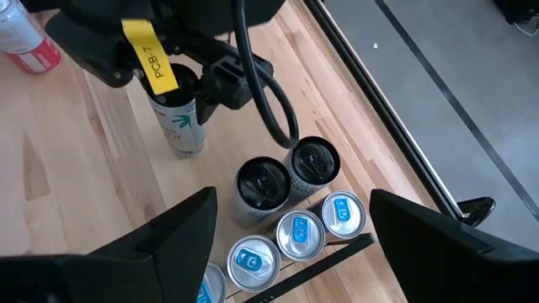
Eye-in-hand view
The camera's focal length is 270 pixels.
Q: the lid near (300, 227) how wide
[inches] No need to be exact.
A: Close to 2 inches.
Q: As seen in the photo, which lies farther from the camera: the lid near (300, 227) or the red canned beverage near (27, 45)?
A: The farther one is the red canned beverage.
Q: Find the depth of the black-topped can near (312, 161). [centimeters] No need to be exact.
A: Roughly 29 centimeters.
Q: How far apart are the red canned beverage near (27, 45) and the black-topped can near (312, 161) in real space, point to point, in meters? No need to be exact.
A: Around 0.47 meters, point to point.
